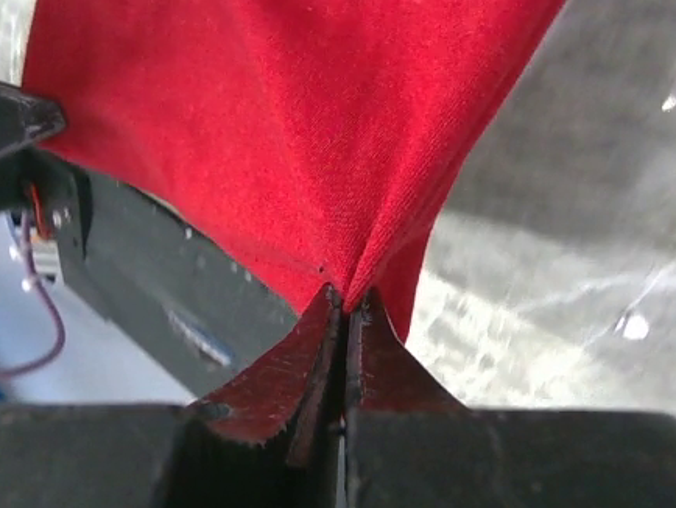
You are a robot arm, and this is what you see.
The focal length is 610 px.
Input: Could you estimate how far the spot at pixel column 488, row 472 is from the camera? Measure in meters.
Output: 0.032 m.
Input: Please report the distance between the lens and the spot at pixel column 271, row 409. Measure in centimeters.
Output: 7.6 cm.
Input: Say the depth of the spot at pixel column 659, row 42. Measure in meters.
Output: 0.154 m.
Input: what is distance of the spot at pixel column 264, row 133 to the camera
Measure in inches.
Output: 8.8 in.
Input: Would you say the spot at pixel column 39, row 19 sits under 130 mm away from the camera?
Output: No.
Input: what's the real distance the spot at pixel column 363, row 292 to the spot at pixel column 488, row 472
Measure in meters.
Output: 0.102 m.
